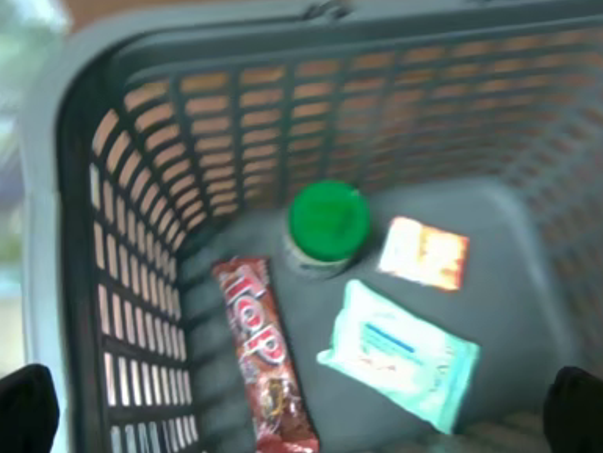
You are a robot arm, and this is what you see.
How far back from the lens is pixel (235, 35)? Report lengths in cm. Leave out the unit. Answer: 28.6
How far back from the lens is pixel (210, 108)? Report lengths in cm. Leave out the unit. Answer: 33.6
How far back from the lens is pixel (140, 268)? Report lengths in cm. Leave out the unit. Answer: 35.5
